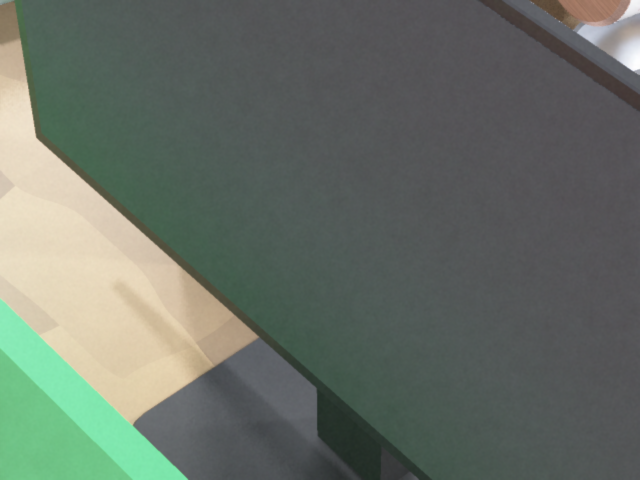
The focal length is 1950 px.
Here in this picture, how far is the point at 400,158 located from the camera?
0.894 m

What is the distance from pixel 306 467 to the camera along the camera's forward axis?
113.2 cm

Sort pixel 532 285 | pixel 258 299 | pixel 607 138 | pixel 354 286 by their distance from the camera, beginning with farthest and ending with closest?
pixel 258 299 > pixel 354 286 > pixel 532 285 > pixel 607 138

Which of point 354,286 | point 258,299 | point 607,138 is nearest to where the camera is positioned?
point 607,138

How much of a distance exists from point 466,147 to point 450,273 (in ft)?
0.281

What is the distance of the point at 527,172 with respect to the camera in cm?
81.9

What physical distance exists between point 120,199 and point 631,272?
0.453 metres

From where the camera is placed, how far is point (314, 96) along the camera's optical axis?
0.928 metres

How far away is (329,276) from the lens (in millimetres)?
1009

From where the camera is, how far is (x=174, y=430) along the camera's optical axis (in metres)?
1.151

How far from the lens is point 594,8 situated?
1222 mm

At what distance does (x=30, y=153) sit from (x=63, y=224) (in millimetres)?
73

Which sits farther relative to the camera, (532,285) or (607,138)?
(532,285)

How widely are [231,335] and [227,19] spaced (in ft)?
1.008

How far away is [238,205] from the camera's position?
105.1 centimetres

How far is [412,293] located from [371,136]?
89 millimetres

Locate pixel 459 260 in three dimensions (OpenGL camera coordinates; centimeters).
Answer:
(6.4, -0.9, -89.9)

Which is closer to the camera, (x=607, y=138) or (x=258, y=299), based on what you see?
(x=607, y=138)

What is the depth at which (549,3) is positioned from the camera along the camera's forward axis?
1.387m

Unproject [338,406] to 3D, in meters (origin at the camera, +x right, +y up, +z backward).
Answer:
(0.010, -0.092, -1.081)

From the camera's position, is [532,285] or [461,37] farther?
[532,285]

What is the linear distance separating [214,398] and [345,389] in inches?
5.15

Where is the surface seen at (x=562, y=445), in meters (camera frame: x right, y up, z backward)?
(0.113, -0.096, -0.910)
